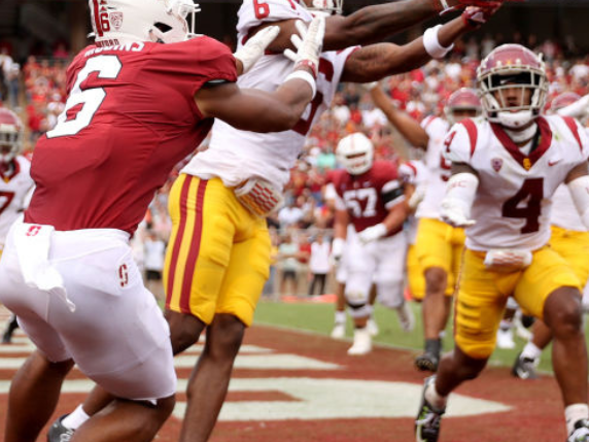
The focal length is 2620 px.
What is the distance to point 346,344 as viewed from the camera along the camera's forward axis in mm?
25556

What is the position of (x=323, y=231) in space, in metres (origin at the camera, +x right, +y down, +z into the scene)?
(0.54, 0.19, 48.09)

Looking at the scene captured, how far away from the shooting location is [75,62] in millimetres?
8284

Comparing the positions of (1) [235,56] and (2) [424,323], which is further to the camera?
(2) [424,323]

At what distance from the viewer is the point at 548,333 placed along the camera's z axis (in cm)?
1782

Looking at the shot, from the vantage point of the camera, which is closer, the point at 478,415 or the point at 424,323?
the point at 478,415

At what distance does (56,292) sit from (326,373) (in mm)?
12341

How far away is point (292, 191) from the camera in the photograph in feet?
174

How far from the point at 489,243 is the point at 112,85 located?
4422 millimetres

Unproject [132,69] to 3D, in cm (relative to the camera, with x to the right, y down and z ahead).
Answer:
(-48, -45, 780)

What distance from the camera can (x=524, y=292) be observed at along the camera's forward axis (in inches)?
465

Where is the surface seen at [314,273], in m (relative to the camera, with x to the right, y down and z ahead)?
(0.37, 0.97, 48.43)

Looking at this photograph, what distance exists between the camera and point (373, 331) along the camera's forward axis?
88.8 ft

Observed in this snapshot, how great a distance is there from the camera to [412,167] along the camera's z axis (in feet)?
83.7

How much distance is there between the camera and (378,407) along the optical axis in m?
15.2

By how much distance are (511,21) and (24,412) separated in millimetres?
63108

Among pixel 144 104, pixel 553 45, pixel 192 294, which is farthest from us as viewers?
pixel 553 45

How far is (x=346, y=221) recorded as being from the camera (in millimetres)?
24840

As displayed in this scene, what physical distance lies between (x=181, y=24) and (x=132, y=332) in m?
1.22

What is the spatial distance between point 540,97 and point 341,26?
174 centimetres

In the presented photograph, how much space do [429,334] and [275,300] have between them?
27.8 metres

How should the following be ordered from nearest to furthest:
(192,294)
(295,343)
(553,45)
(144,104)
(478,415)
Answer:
(144,104), (192,294), (478,415), (295,343), (553,45)

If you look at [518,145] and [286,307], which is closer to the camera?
[518,145]
